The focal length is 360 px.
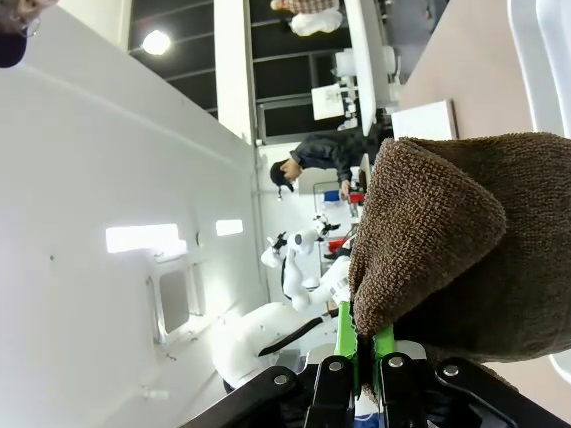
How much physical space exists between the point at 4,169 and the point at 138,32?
5166mm

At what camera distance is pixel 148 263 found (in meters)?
2.93

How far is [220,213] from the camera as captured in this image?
474.3cm

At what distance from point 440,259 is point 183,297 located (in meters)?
3.62

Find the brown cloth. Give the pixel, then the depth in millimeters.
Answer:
(469, 246), 106 millimeters

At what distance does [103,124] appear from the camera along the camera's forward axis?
245.4cm

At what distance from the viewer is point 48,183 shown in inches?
73.29

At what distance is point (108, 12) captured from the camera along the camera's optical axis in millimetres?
4478

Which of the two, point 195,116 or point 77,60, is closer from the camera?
point 77,60

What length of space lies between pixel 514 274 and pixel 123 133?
3.04 m

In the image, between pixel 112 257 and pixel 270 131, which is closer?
pixel 112 257

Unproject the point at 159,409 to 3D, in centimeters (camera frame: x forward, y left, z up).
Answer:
(261.7, 105.7, -162.3)

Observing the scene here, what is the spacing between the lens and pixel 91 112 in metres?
2.31

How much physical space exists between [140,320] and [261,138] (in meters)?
4.15

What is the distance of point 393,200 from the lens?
0.12 m

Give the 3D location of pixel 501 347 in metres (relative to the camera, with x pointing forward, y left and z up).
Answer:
(0.120, -0.085, -0.053)

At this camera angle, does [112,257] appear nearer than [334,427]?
No

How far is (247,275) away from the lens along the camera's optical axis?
216.79 inches
